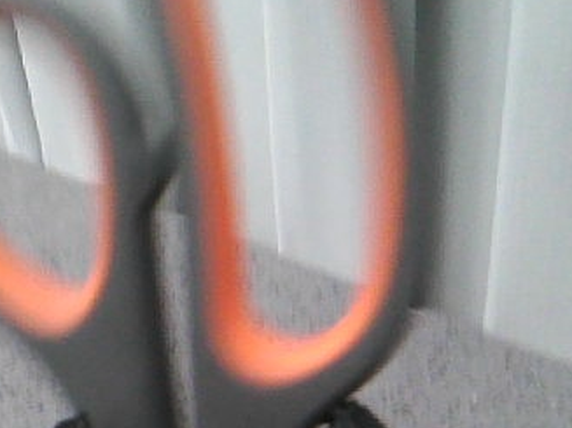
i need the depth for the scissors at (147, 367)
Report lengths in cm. 10.5 cm.
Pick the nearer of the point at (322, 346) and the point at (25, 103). The point at (322, 346).
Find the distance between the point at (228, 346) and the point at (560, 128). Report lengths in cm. 26.4 cm.
